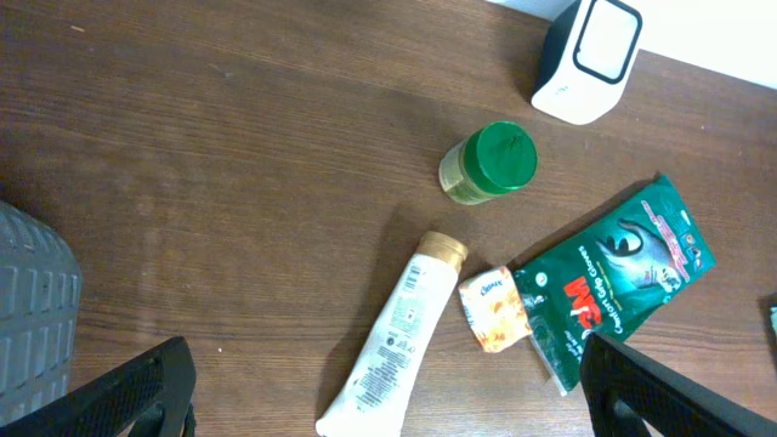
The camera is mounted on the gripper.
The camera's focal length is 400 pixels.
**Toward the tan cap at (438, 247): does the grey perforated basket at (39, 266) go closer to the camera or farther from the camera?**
Farther

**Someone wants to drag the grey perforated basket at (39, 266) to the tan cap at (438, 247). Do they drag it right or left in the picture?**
Right

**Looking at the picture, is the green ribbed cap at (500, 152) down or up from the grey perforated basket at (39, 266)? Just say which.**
Up

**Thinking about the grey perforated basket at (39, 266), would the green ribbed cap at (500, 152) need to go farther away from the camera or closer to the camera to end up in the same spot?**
Closer

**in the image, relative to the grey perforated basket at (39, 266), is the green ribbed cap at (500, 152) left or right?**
Right

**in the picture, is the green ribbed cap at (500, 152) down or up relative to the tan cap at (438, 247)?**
Up

